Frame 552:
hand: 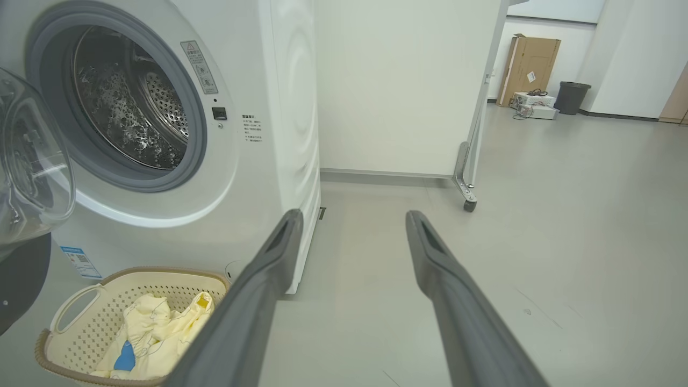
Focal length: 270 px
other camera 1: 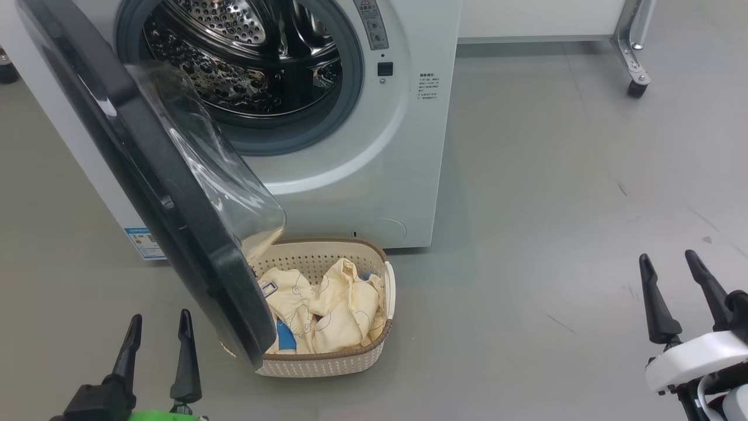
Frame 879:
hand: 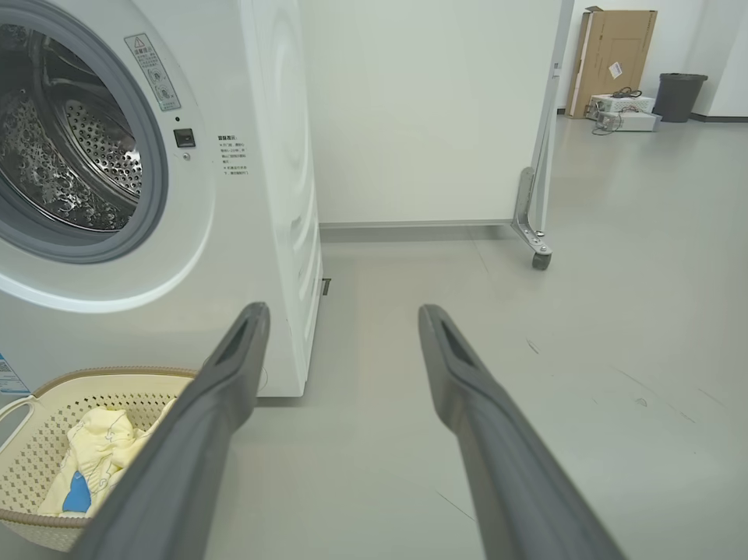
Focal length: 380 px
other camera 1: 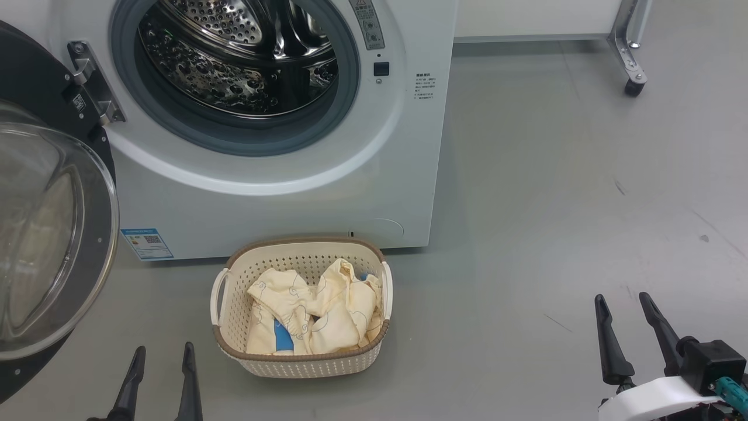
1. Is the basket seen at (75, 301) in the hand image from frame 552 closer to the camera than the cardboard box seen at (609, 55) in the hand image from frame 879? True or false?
true
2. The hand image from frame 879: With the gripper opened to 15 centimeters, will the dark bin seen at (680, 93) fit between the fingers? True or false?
false
